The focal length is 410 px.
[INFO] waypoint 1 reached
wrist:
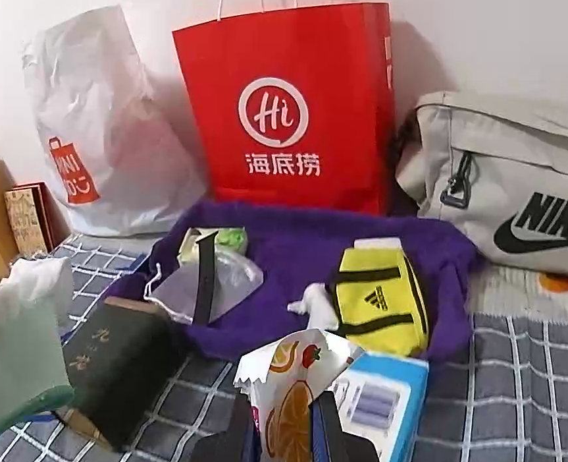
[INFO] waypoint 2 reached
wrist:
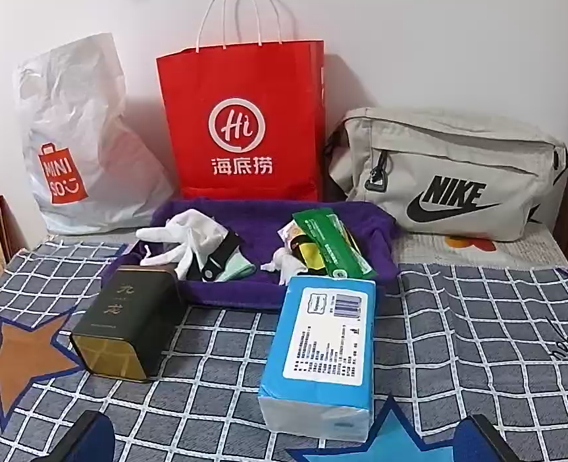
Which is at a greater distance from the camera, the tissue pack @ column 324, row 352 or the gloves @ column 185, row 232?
the gloves
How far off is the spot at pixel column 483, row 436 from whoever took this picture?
8.2 cm
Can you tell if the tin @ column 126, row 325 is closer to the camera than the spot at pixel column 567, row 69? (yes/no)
yes
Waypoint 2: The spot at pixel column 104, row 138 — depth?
55.0 cm
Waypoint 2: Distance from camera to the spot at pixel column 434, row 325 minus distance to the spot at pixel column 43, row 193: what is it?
-19.6 cm
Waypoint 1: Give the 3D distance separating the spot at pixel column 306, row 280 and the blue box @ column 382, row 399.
20.7 cm
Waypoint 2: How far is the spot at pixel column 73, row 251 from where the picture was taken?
60.1 cm
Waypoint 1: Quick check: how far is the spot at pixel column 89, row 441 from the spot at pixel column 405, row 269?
32.1 cm
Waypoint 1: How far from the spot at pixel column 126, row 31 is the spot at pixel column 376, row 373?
48.0 cm
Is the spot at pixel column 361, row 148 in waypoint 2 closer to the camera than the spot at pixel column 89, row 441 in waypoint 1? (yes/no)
no
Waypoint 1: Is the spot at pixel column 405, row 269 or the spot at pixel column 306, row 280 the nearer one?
the spot at pixel column 405, row 269
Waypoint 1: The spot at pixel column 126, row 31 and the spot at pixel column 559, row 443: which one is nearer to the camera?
the spot at pixel column 559, row 443
